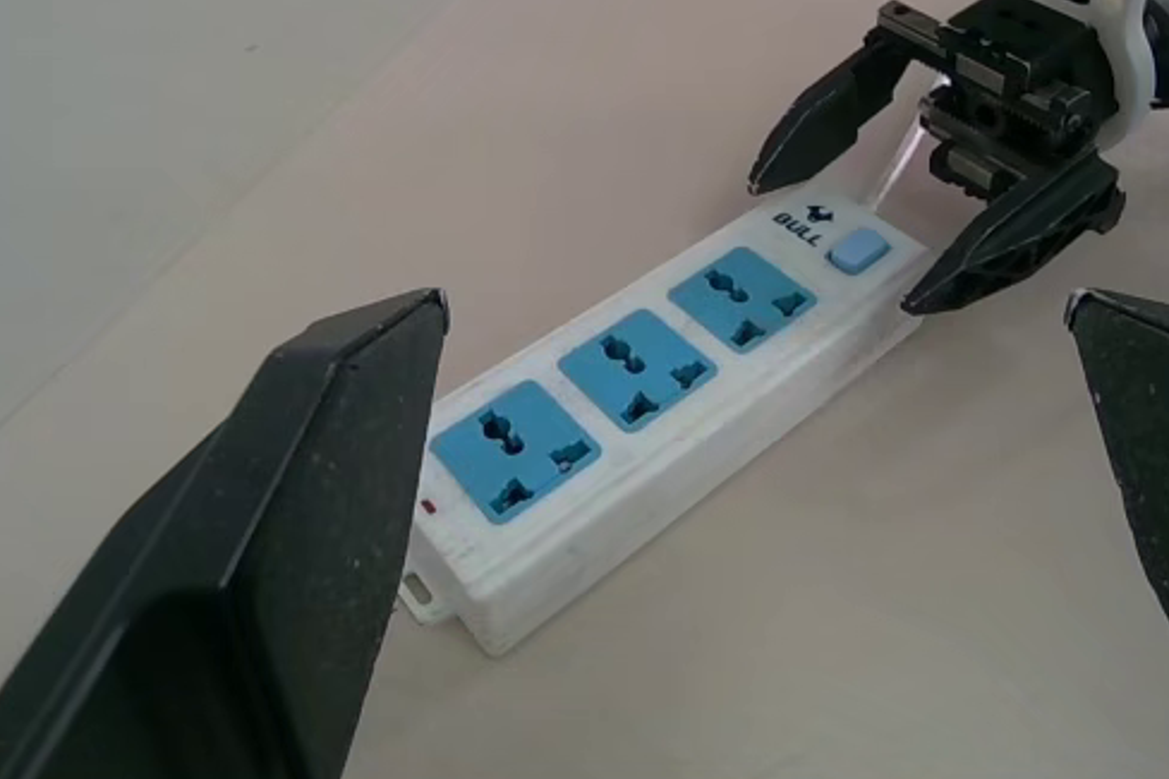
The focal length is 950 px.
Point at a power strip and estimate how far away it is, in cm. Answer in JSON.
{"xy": [573, 451], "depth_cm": 25.8}
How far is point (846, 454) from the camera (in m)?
0.288
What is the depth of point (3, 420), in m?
0.305
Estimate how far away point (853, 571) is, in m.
0.260
